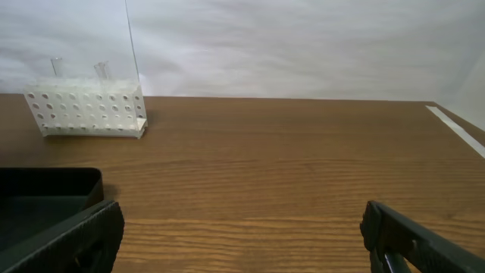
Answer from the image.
Which way is the rack at <88, 111>, left or right of the gripper jaws?

left

how far ahead of the gripper tips is the rack at <88, 111> along its axis
(in inches) Number only.

12.8

